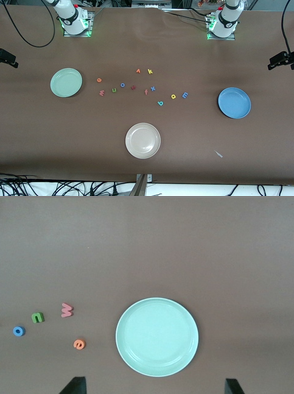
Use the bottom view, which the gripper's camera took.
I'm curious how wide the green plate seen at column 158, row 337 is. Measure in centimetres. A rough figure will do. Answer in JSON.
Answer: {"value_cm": 20}
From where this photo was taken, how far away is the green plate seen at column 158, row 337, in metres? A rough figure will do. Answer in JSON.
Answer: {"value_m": 0.58}
